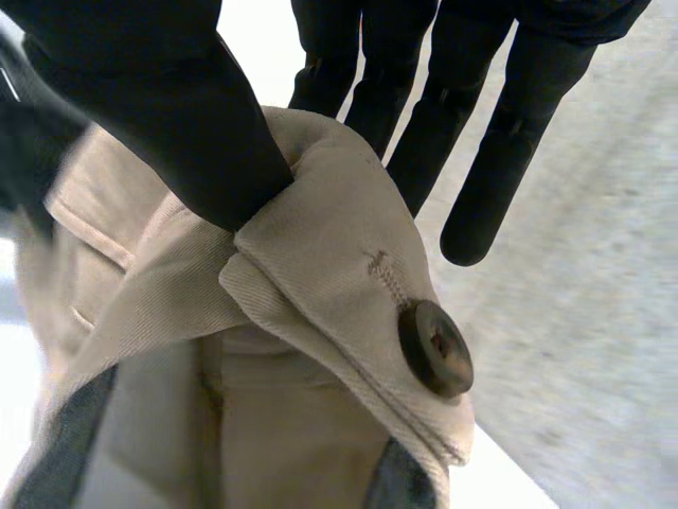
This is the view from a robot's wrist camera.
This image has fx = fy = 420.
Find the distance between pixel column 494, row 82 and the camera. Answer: about 71.9 cm
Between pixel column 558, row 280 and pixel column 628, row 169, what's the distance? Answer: about 18.6 cm
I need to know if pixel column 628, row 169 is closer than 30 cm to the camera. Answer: no
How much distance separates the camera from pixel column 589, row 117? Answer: about 63.0 cm
